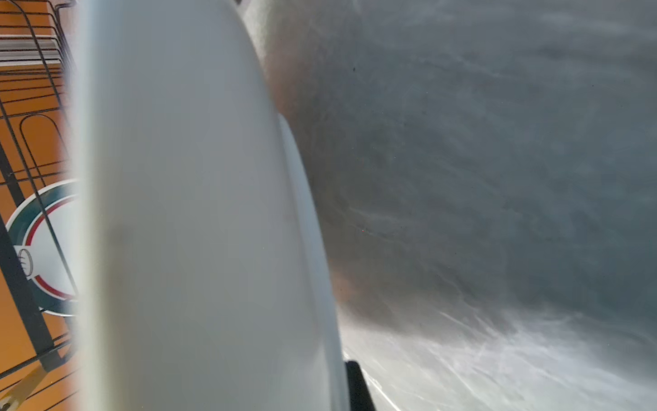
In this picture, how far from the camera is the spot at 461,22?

Estimated at 0.084 metres.

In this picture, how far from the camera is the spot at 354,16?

Estimated at 0.107 metres.

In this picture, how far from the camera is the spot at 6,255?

Estimated at 0.309 metres.

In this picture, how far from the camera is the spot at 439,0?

Estimated at 0.086 metres.

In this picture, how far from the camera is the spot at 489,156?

Estimated at 0.090 metres.

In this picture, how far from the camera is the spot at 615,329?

Estimated at 0.080 metres.

